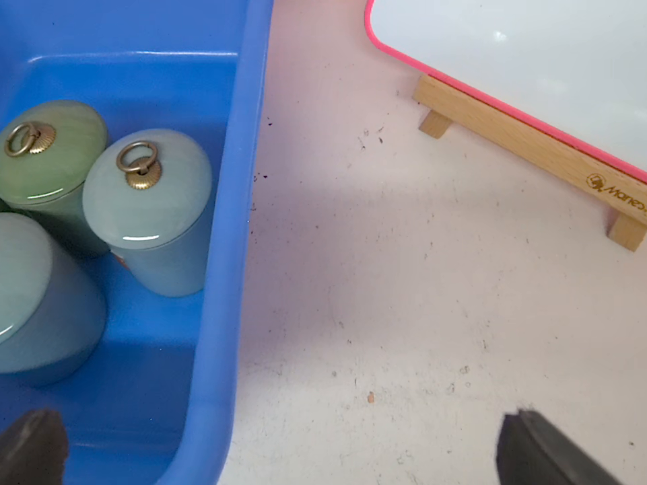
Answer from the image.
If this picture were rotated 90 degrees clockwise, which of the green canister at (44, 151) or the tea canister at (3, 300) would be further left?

the tea canister

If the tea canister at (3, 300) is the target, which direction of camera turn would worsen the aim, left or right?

right

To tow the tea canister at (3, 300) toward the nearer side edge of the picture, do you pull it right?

no

